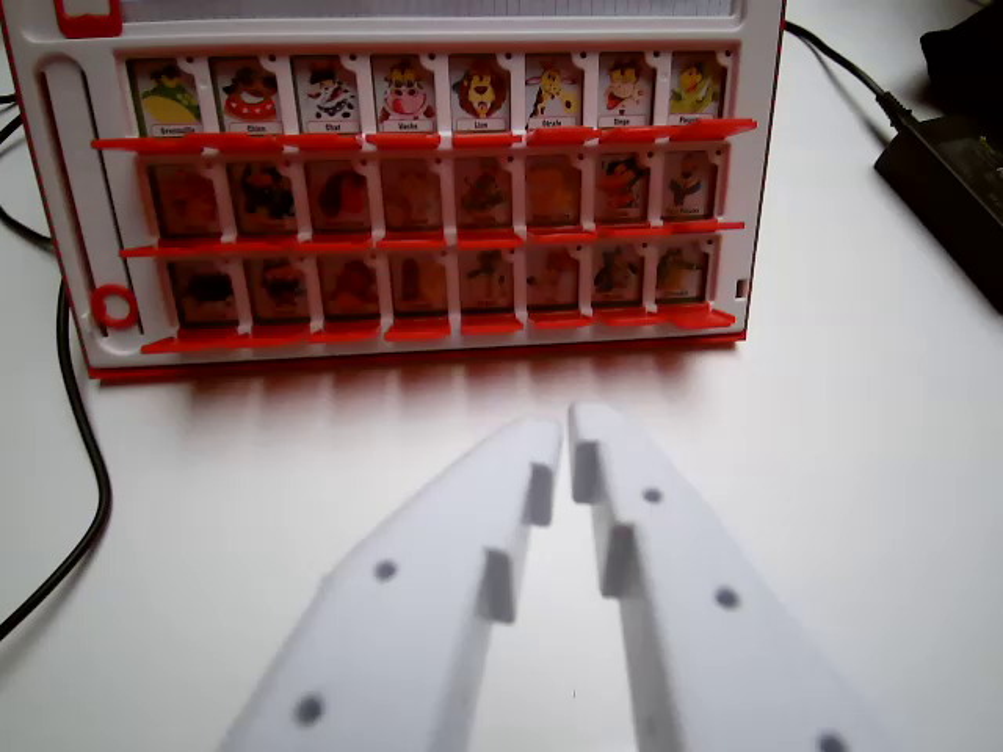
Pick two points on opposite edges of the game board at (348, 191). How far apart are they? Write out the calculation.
Real span ≈ 30.7 cm
Edges: (39, 191), (764, 191)
Span in the image = 764 − 39 = 725 px
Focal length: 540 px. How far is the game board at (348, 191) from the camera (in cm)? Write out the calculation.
Distance = focal length × real span / span in the image = 540 × 30.7 / 725 = 22.9 cm
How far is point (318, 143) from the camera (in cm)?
21.6
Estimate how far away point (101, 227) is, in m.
0.226
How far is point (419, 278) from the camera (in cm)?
25.1
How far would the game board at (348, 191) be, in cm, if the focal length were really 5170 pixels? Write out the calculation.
Distance = focal length × real span / span in the image = 5170 × 30.7 / 725 = 218.9 cm
